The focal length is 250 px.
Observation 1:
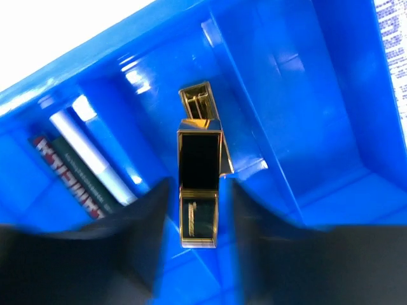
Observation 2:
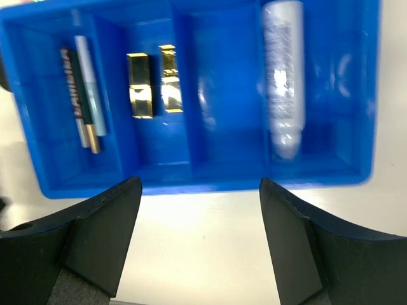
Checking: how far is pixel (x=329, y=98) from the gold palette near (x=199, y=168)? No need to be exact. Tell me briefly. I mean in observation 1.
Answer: Straight-line distance, pixel (x=329, y=98) to the gold palette near (x=199, y=168): 14 cm.
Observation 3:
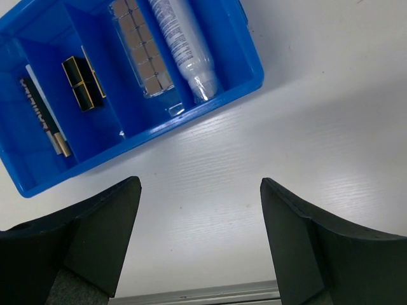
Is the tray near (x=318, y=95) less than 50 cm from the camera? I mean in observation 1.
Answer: Yep.
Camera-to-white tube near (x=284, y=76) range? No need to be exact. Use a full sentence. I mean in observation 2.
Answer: The image puts the white tube near (x=284, y=76) at a depth of 25 cm.
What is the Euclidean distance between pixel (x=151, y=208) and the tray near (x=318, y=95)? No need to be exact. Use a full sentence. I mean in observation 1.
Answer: The tray near (x=318, y=95) lies at a distance from pixel (x=151, y=208) of about 16 cm.
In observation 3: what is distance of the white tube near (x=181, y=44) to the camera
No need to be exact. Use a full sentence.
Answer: The white tube near (x=181, y=44) is at a depth of 27 cm.
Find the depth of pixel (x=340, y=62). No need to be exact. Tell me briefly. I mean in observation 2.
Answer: The z-distance from the camera to pixel (x=340, y=62) is 25 cm.
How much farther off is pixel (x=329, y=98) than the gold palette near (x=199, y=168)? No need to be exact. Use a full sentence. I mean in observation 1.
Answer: The additional distance from the camera to pixel (x=329, y=98), beyond the gold palette near (x=199, y=168), is 7 cm.
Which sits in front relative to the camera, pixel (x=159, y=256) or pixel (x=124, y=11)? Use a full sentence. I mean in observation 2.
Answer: Between pixel (x=159, y=256) and pixel (x=124, y=11), the one closer to the camera is pixel (x=124, y=11).
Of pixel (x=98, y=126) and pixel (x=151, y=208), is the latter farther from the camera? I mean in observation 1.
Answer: Nope.
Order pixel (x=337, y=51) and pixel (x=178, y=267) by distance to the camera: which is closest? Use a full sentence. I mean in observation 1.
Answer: From the camera's viewpoint, the closer of pixel (x=337, y=51) and pixel (x=178, y=267) is pixel (x=337, y=51).
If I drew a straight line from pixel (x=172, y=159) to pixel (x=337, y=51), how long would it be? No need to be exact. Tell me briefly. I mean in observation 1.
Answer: Pixel (x=172, y=159) and pixel (x=337, y=51) are 15 cm apart.
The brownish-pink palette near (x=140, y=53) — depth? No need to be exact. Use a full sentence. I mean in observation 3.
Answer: Measured from the camera, the brownish-pink palette near (x=140, y=53) is 32 cm away.
